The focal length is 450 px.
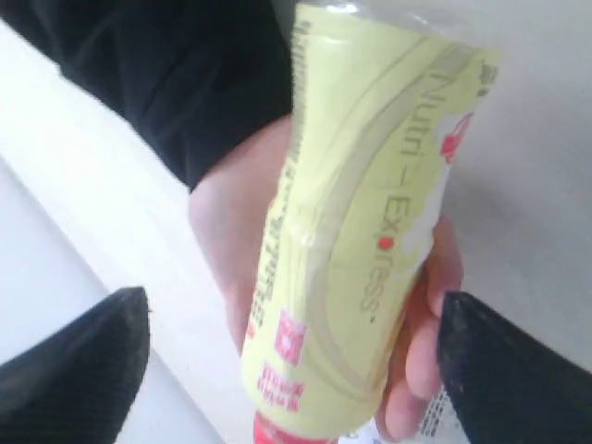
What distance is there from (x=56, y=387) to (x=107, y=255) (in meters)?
0.416

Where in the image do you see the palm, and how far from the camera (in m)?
(231, 232), 0.205 m

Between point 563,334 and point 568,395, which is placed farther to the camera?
point 563,334

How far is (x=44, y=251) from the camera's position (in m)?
0.478

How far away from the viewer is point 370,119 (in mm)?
123

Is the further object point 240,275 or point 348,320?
point 240,275

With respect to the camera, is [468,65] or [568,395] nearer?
[568,395]

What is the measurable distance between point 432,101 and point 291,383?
109mm

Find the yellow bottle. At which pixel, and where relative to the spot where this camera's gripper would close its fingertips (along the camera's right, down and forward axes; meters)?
(360, 240), offset (0.018, -0.020, 0.019)

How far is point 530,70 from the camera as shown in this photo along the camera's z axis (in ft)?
0.673

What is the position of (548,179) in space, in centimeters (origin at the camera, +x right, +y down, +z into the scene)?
(12.0, -1.0, 21.7)

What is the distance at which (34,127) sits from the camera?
45.0 cm

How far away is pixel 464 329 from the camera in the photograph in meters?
0.104

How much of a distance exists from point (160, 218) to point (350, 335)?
0.276 meters

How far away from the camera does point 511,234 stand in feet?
0.775

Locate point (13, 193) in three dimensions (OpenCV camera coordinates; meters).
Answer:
(-0.301, -0.008, 0.492)

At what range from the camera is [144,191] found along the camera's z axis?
1.285 feet

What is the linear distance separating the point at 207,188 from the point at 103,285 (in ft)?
1.127

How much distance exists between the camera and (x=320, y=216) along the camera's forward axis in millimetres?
138
